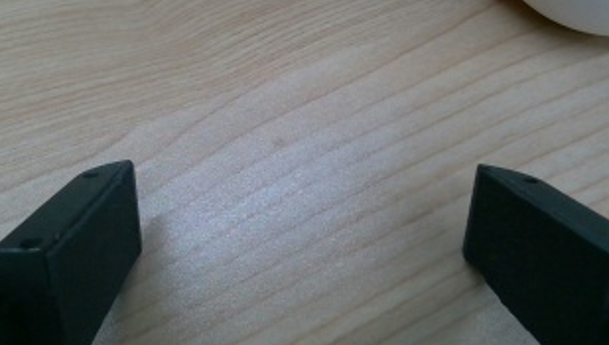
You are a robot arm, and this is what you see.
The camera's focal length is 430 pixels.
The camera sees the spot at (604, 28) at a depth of 5.2 inches.
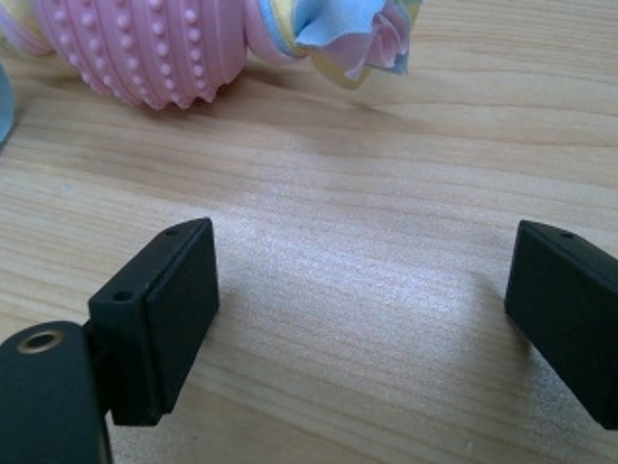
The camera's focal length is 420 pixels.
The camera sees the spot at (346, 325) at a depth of 4.1 inches.
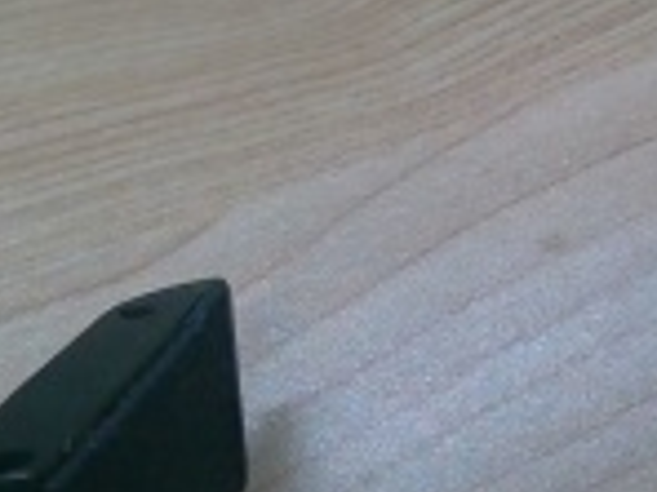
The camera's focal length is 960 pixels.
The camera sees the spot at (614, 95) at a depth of 4.8 inches.
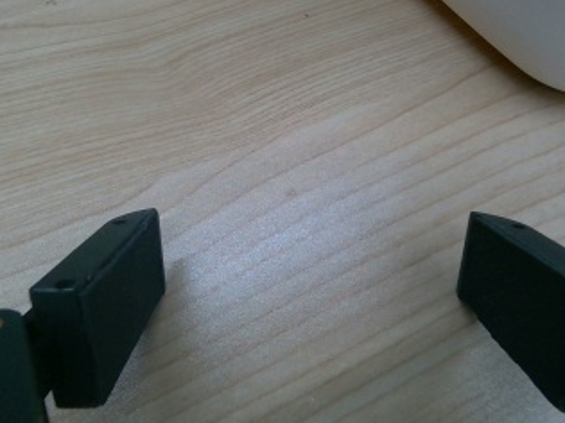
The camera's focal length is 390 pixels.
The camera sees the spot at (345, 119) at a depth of 5.1 inches.
